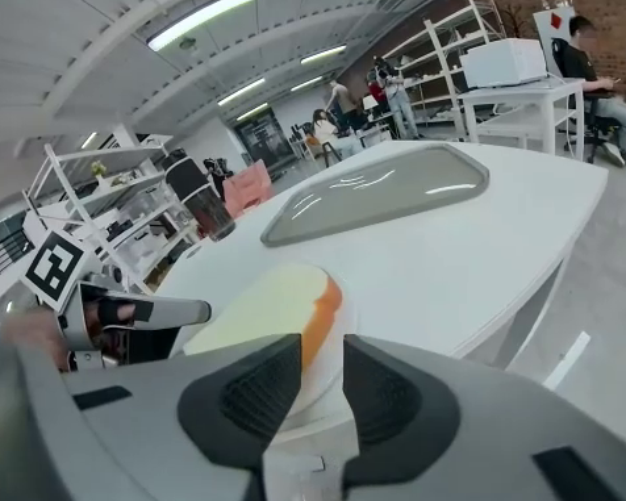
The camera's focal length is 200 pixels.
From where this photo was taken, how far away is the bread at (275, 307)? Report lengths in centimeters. 15.7 centimeters from the camera.
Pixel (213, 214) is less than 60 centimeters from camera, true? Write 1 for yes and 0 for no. 1
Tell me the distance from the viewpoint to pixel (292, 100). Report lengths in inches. About 183.6 inches.
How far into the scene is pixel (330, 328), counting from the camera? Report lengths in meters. 0.152 meters, roughly.
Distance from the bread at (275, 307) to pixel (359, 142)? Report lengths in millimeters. The distance is about 3269 millimeters.
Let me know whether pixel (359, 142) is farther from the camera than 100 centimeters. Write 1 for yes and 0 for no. 1
